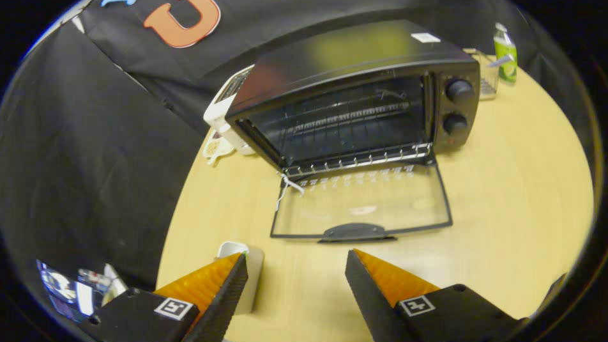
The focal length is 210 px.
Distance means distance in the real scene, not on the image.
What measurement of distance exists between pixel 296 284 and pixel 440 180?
28.6 centimetres

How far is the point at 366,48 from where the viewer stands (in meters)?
0.220

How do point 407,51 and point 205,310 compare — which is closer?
point 205,310

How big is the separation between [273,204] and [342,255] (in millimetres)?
173

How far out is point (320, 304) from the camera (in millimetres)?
235

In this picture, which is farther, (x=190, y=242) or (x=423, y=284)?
(x=190, y=242)

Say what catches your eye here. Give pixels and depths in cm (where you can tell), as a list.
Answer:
- toaster oven (356, 98)
- white appliance (223, 104): 37.6 cm
- table (521, 197)
- green bottle (504, 49)

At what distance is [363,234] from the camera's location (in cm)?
27.1

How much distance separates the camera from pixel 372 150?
316 millimetres

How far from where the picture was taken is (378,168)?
0.328m

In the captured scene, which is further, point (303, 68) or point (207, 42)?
point (207, 42)

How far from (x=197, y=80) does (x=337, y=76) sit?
656 millimetres

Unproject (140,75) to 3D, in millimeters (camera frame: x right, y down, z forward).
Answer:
(-661, -459, 537)

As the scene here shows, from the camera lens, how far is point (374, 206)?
0.968ft

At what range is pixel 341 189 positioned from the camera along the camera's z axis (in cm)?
33.7

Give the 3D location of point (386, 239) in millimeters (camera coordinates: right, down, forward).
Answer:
(119, 112, 263)

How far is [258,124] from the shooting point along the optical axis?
0.289 m

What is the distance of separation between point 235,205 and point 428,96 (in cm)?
42.4
